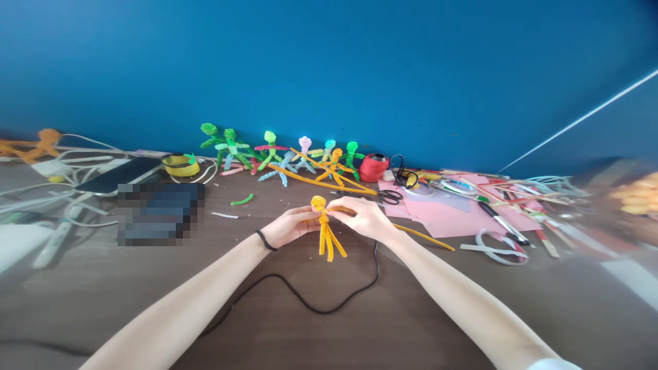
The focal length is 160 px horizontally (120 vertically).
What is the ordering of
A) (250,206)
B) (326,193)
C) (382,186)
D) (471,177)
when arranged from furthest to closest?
(471,177), (382,186), (326,193), (250,206)

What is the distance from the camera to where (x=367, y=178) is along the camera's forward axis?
453mm

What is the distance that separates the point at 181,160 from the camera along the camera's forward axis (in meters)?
0.395

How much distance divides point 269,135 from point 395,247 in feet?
1.282

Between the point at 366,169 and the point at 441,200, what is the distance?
0.747 ft

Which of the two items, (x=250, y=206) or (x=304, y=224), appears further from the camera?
(x=250, y=206)

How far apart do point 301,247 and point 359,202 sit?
153mm

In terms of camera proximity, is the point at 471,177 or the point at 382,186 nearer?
the point at 382,186

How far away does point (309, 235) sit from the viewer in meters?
0.310

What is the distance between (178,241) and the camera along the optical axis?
31.0 cm

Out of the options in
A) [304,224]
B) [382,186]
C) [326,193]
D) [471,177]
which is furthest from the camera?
[471,177]

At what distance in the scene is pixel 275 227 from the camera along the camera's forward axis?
25.2cm

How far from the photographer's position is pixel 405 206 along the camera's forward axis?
401mm

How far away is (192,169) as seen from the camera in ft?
1.255

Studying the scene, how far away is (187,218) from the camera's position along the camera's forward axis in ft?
1.067

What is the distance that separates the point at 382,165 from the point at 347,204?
226 mm

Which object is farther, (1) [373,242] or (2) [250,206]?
(2) [250,206]

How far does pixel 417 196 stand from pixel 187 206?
53.3 cm

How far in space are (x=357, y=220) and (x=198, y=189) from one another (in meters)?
0.333

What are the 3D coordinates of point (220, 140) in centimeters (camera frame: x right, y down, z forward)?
(-24.6, -14.9, 39.5)

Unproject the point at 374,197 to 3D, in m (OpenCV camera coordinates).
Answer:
(0.127, 0.036, 0.410)

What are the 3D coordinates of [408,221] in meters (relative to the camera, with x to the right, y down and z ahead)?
(0.192, 0.106, 0.371)

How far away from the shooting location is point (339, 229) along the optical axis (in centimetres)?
32.6
